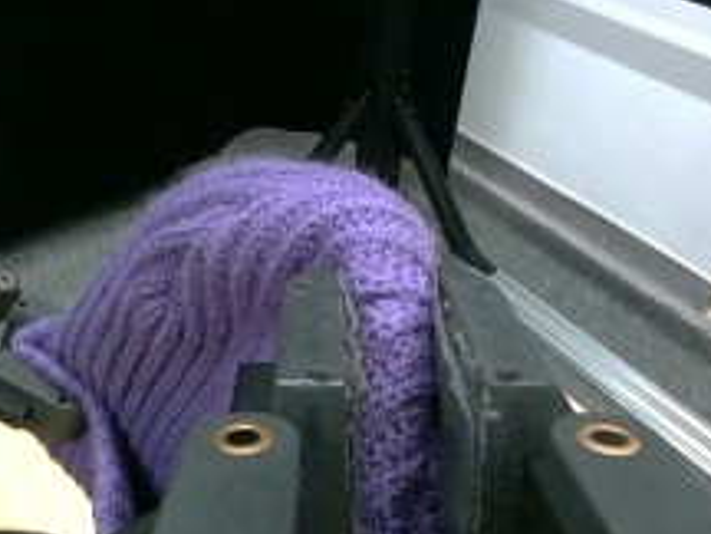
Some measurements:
In this image, which is closer: the knit at pixel (393, 380) or the spot at (18, 169)? Reply in plain English.
Of the knit at pixel (393, 380) and the spot at (18, 169), the camera is closer to the knit at pixel (393, 380).

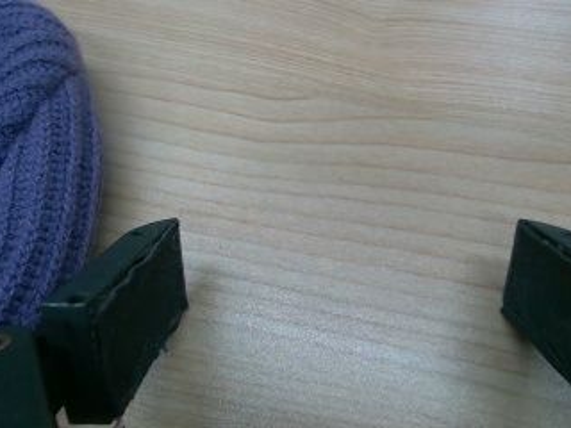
In this image, which is closer: the spot at (404, 139) or the beanie at pixel (4, 152)? Reply in plain English.
Of the spot at (404, 139) and the beanie at pixel (4, 152), the camera is closer to the beanie at pixel (4, 152).

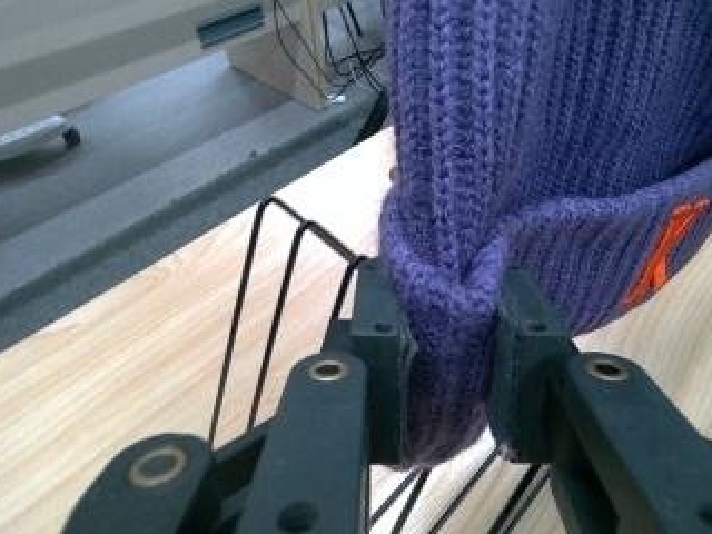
In this image, which is closer: the spot at (127, 21) or the spot at (468, 123)? Reply in plain English.
Of the spot at (127, 21) and the spot at (468, 123), the camera is closer to the spot at (468, 123).

